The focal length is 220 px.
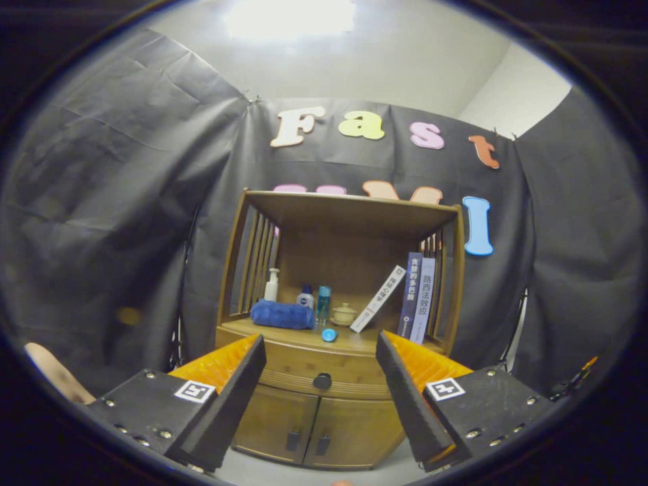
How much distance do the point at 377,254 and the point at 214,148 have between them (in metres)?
0.939

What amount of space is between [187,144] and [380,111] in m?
1.107

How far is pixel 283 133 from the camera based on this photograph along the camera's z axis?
1084 millimetres

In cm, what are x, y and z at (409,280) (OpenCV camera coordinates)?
(22.0, 10.9, 53.3)

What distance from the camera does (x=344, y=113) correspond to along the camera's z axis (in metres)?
1.123

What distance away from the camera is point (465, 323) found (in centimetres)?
72.9

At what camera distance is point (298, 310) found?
56.6cm

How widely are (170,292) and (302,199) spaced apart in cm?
65.6

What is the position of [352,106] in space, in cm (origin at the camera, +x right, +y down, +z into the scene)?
(17.3, -99.5, 114.3)

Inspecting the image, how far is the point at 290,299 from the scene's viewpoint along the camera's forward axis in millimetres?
795

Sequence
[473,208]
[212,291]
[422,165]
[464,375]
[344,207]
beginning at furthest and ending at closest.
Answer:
[422,165] > [473,208] > [212,291] > [344,207] > [464,375]

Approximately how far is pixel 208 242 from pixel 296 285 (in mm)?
419

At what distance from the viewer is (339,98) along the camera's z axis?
118.0cm

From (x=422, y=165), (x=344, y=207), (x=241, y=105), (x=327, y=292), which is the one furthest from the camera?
(x=241, y=105)

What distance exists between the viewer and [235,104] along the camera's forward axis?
103.6 centimetres

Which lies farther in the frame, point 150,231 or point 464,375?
point 150,231

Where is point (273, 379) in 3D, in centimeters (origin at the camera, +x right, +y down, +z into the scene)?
(-11.4, 34.4, 38.9)

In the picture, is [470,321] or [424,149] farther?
[424,149]

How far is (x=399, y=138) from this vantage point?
1.026m

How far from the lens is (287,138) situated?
1070 mm

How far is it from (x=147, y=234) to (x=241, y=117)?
3.252 ft

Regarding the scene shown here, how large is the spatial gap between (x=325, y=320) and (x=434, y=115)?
1.513m

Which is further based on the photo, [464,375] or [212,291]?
[212,291]
